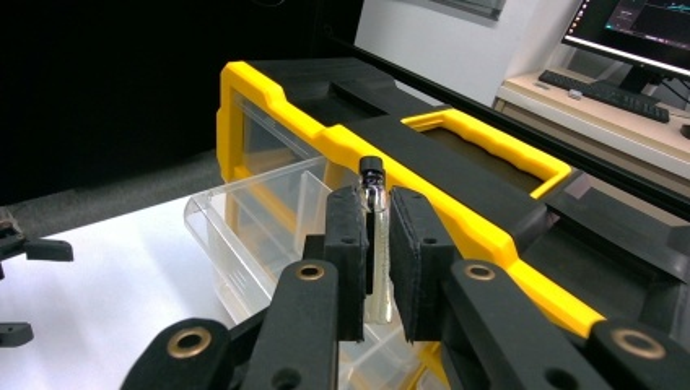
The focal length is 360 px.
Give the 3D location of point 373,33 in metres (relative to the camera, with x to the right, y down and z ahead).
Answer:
(0.125, -0.696, 1.518)

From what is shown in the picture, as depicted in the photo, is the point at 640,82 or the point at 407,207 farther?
the point at 640,82

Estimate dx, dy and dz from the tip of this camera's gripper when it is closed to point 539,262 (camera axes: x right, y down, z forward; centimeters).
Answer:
(8.7, 2.7, 6.0)

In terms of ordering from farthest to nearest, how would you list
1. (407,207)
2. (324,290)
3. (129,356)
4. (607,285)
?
1. (129,356)
2. (607,285)
3. (407,207)
4. (324,290)

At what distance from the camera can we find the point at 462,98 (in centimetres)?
108.9

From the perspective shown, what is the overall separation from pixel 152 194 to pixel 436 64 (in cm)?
128.3

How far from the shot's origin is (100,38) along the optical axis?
1.12 metres

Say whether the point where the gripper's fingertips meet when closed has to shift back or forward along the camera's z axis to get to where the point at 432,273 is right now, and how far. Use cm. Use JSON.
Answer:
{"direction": "back", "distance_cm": 3.5}

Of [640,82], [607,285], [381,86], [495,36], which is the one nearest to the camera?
[607,285]

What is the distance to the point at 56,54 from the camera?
1.07 meters

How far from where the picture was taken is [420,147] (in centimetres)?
23.4

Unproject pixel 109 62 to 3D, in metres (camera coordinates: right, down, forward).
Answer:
(-0.790, -0.446, 1.183)

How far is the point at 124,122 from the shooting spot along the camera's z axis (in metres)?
1.33

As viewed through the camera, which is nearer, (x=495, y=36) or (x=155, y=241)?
(x=155, y=241)

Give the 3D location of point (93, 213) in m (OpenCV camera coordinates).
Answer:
(-0.959, 0.073, 1.343)

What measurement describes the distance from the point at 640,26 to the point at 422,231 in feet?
5.47

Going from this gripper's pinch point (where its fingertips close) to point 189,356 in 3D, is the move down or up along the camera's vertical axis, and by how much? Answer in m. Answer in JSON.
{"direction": "down", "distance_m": 0.018}

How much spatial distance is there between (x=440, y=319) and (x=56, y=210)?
1.66m

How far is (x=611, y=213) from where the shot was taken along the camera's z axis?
22.3 cm

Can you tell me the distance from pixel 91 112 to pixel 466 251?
146.1 cm

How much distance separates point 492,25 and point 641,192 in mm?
719

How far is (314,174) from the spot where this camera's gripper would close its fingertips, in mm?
129

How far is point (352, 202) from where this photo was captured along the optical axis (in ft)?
0.32

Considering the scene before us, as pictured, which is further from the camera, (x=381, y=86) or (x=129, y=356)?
(x=129, y=356)

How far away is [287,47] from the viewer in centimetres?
158.8

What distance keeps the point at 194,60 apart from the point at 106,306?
1183 mm

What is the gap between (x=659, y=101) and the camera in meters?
1.36
